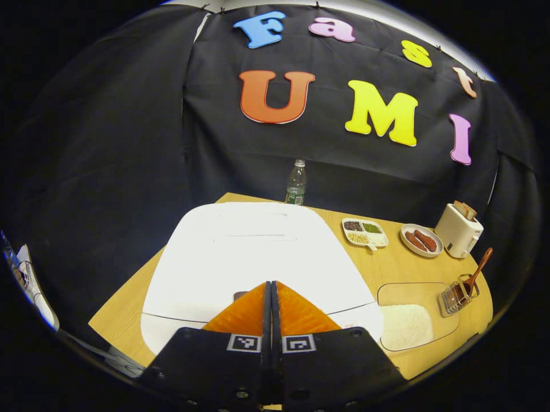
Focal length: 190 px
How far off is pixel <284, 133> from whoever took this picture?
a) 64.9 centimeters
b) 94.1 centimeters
a
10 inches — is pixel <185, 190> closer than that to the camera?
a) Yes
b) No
b
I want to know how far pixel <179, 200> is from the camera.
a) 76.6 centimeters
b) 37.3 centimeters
a
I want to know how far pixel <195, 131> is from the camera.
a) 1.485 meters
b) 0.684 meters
b
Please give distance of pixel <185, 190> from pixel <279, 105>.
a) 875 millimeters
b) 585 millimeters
b
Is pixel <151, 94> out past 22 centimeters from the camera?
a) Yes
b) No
a
